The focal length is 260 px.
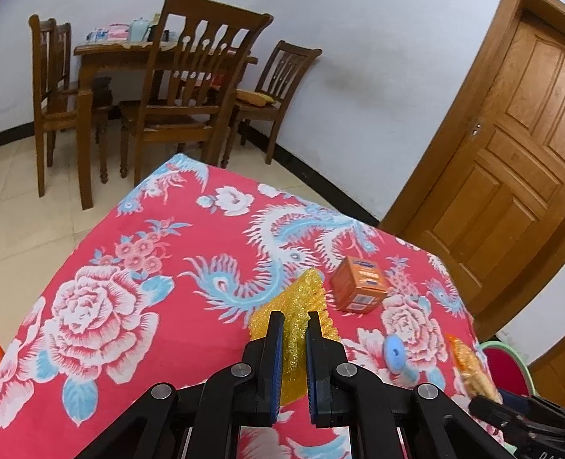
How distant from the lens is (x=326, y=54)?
4.795 ft

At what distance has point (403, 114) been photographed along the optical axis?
123.5 centimetres

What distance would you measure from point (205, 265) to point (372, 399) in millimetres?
234

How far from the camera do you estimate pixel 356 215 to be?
159.8 cm

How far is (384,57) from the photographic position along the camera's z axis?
1206 millimetres

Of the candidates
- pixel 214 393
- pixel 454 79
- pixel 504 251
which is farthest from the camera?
pixel 504 251

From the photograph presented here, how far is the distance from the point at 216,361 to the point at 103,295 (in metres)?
0.121

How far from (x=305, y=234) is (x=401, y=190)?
1.200m

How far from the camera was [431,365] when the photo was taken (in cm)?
24.7

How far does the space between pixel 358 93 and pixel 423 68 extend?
0.441 m

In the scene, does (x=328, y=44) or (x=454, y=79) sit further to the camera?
(x=328, y=44)

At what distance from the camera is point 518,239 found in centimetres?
103.8

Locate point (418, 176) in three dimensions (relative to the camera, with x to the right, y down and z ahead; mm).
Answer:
(728, -302, 1249)

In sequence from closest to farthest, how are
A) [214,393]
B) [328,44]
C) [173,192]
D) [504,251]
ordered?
[214,393] → [173,192] → [504,251] → [328,44]

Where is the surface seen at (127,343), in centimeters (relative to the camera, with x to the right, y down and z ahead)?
(-12.8, 8.9, 17.0)

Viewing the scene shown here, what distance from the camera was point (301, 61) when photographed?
1494 millimetres

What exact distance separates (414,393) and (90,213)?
1288mm

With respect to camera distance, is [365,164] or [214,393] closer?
[214,393]

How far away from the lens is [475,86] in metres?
0.899

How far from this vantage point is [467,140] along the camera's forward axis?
120.9cm

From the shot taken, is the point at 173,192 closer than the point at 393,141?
Yes

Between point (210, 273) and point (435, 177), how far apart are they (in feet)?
4.947

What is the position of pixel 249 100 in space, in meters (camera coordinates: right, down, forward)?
(-0.218, -0.819, 1.498)
